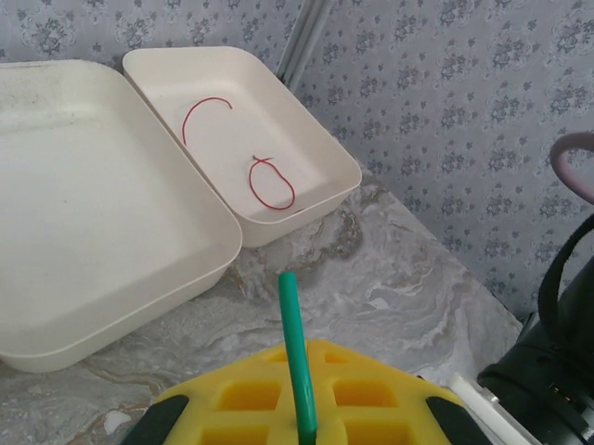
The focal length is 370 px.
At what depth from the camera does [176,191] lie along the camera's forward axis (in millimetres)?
496

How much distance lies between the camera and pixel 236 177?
1.892ft

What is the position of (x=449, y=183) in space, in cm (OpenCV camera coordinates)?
(29.1, -7.9, 71.4)

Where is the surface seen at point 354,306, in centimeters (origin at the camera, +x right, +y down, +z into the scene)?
(7.5, 12.0, 52.3)

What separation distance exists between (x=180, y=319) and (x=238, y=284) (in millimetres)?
85

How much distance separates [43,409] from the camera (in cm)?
32.0

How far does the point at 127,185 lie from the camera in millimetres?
488

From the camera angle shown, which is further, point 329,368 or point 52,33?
point 52,33

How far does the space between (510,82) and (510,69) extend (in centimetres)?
2.0

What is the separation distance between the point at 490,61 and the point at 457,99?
78mm

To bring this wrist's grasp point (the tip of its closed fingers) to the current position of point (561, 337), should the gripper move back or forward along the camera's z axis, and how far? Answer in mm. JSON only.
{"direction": "forward", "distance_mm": 67}

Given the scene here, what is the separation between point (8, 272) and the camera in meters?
0.370

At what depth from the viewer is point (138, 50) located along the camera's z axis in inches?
21.51

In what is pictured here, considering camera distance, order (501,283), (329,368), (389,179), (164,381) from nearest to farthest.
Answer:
(329,368), (164,381), (501,283), (389,179)

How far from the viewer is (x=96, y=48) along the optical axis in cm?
51.7

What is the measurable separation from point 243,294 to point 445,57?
53.1cm

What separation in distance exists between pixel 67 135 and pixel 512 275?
2.590ft

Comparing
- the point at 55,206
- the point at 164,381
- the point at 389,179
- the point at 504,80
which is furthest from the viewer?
the point at 389,179

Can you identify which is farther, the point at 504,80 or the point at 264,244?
the point at 504,80

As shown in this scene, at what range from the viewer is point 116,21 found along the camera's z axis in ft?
1.669

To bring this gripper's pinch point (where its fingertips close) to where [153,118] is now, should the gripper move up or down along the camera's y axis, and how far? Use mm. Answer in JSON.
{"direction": "up", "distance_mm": 175}

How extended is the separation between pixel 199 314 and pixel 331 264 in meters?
0.213

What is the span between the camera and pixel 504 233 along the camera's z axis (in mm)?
679

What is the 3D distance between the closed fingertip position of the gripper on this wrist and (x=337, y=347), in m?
0.013

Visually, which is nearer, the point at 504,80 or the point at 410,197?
the point at 504,80

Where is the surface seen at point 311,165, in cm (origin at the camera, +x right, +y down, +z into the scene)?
(1.8, -10.4, 65.8)

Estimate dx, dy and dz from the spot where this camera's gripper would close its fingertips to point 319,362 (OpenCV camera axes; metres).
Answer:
(0.003, -0.006, -0.017)
